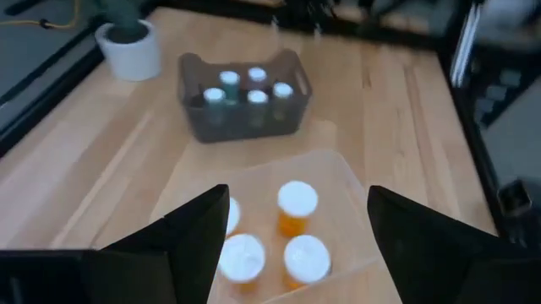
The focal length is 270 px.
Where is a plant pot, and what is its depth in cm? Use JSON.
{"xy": [132, 58], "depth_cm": 49.0}
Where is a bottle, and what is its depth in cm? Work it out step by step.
Pixel: (297, 194)
Edges: (280, 209), (315, 209)
Span in pixels = 315 − 280 = 35 px
True span ≈ 3.9 cm
Depth = focal length × true span / span in pixels = 270 × 3.9 / 35 = 30.1 cm
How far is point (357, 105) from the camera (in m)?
0.520
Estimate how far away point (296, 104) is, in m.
0.403
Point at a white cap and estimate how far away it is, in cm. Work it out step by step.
Pixel: (307, 257)
Edges: (296, 237), (317, 280)
Span in pixels = √((317 − 296)² + (280 − 237)²) = 48 px
True span ≈ 4.6 cm
Depth = focal length × true span / span in pixels = 270 × 4.6 / 48 = 25.9 cm
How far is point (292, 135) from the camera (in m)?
0.463
